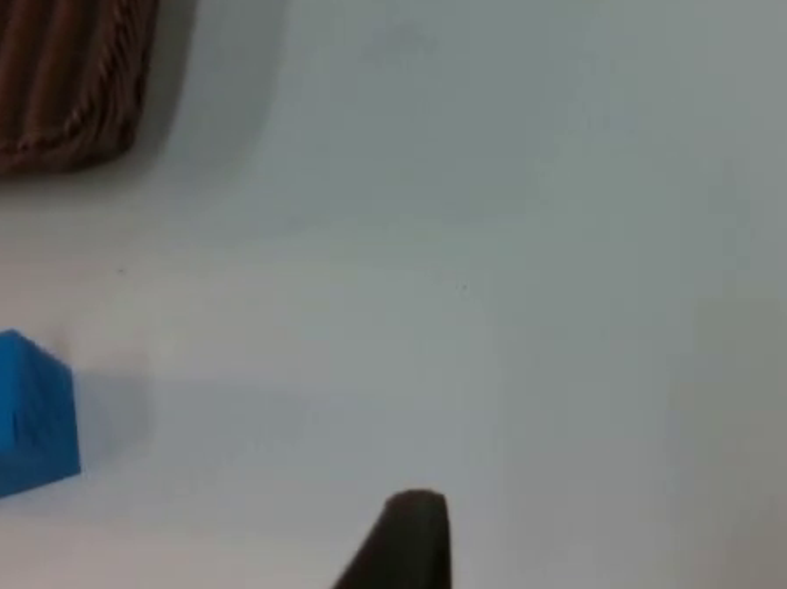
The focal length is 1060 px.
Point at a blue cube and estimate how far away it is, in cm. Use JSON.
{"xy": [6, 419], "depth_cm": 41.4}
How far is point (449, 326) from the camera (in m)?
0.458
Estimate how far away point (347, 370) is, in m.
0.455
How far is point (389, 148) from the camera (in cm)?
50.5
